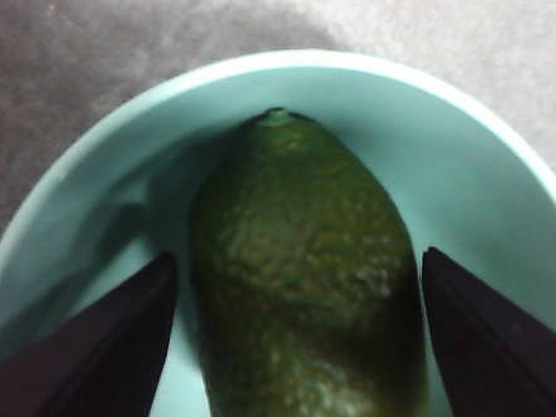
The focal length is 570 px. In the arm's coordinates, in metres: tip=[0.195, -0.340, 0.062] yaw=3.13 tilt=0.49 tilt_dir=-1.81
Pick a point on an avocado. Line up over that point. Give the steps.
Avocado: pixel (305, 282)
Where the gripper would land: (306, 267)
Offset right in the image: about -0.004 m
Offset up in the image: about 0.000 m
Image right, in the arm's axes = (cos(yaw), sin(yaw)) = (cos(3.13), sin(3.13)) = (-1.000, 0.012)
Image up, in the arm's axes = (-sin(yaw), cos(yaw)) = (-0.012, -1.000)
Move = offset right * image right + offset up * image up = -0.004 * (-1.000, 0.012) + 0.000 * (-0.012, -1.000) = (0.004, 0.000) m
New position = tip + move = (0.195, -0.340) + (0.004, 0.000) = (0.199, -0.340) m
Distance to move = sqrt(0.004^2 + 0.000^2) = 0.004 m
Lined up before moving (within 0.02 m)? 0.004 < 0.02, so yes
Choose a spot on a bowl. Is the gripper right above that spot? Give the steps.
Bowl: pixel (79, 205)
Where the gripper would land: (306, 267)
Offset right in the image: about -0.045 m
Offset up in the image: about 0.013 m
Image right, in the arm's axes = (cos(yaw), sin(yaw)) = (cos(3.13), sin(3.13)) = (-1.000, 0.012)
Image up, in the arm's axes = (-sin(yaw), cos(yaw)) = (-0.012, -1.000)
Move = offset right * image right + offset up * image up = -0.045 * (-1.000, 0.012) + 0.013 * (-0.012, -1.000) = (0.045, -0.014) m
New position = tip + move = (0.195, -0.340) + (0.045, -0.014) = (0.240, -0.354) m
Distance to move = sqrt(0.045^2 + (-0.014)^2) = 0.047 m
Lined up (within 0.02 m)? 0.047 >= 0.02, so no
